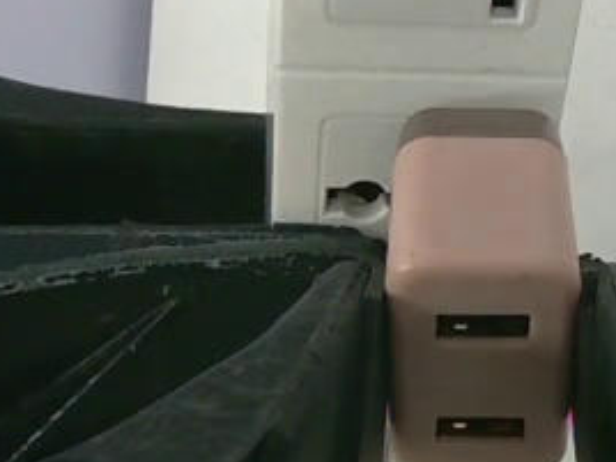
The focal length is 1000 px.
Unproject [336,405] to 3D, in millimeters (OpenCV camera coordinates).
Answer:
(4, 19, 114)

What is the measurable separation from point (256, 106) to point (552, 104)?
0.417 meters

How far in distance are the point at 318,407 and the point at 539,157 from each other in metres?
0.062

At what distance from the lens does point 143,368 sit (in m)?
0.180

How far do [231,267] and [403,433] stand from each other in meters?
0.046

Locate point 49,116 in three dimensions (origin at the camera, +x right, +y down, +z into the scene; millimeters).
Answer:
(-49, -23, 204)

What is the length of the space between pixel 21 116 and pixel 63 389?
0.181 ft

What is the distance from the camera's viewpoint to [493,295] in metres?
0.128

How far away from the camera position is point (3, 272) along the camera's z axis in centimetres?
16.6

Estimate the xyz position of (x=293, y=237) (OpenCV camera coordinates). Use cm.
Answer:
(-0.2, 0.1, 17.5)

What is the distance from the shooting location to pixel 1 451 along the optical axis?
182 mm

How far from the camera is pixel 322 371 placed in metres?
0.106

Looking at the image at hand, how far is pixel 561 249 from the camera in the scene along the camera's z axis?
0.129 metres

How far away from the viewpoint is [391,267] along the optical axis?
131mm

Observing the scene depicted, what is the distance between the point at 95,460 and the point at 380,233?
105mm

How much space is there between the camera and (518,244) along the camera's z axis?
12.9 cm

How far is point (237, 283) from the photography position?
6.88 inches
